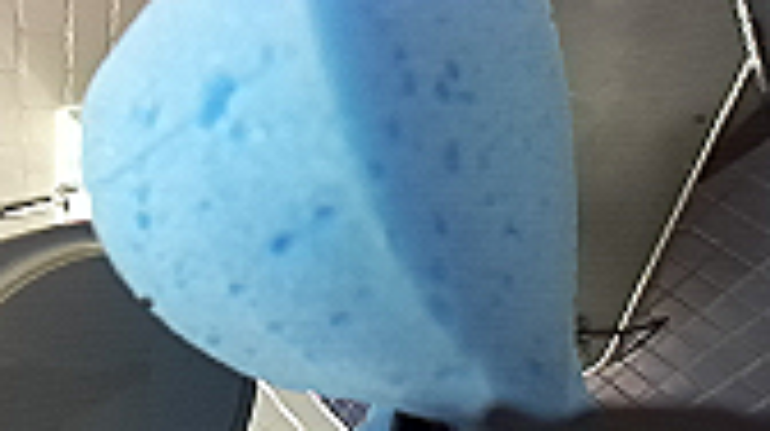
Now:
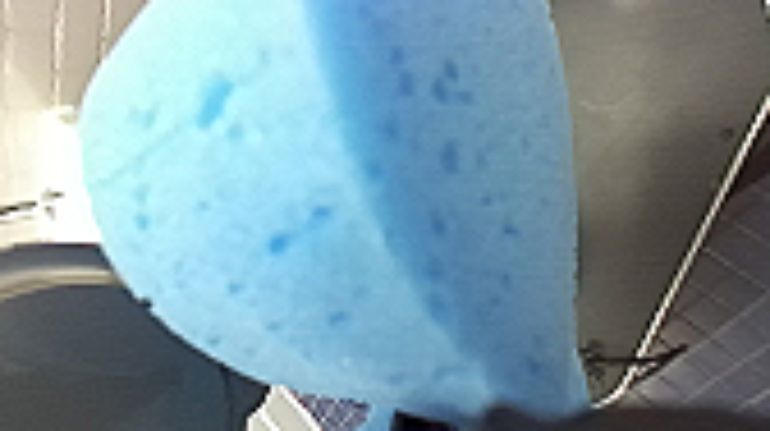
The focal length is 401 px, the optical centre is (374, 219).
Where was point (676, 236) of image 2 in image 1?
[653, 215]
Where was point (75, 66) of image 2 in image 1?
[85, 65]
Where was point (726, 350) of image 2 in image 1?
[716, 326]
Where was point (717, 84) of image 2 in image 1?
[689, 74]
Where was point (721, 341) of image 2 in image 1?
[711, 317]
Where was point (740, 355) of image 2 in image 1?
[727, 329]
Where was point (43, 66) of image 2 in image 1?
[55, 65]
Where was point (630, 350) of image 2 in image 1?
[612, 323]
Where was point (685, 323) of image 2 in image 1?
[674, 300]
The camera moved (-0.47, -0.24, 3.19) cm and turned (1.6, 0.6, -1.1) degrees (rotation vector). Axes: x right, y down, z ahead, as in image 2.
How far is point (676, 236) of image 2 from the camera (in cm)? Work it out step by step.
Same point in image 1: (653, 215)
Lens distortion: small
With the camera's turn undone = (653, 215) rotated by (-1.6, -0.6, 1.1) degrees = (647, 231)
Disparity in x = 647 - 676 = -29 px
Pixels from centre = 647 - 374 = 273 px
Depth = (focal length × move right - pixels from centre × move ahead) / disparity = (401 × (-0.47) - 273 × 3.19) / (-29) = (-188.47 - 870.87) / (-29) = -1059.34 / (-29) = 36.5 cm
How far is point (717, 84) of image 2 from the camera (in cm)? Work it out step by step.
Same point in image 1: (689, 74)
Lens distortion: small
With the camera's turn undone = (689, 74) rotated by (-1.6, -0.6, 1.1) degrees = (682, 94)
Disparity in x = 682 - 717 = -35 px
Pixels from centre = 682 - 374 = 308 px
Depth = (focal length × move right - pixels from centre × move ahead) / disparity = (401 × (-0.47) - 308 × 3.19) / (-35) = (-188.47 - 982.52) / (-35) = -1170.99 / (-35) = 33.5 cm
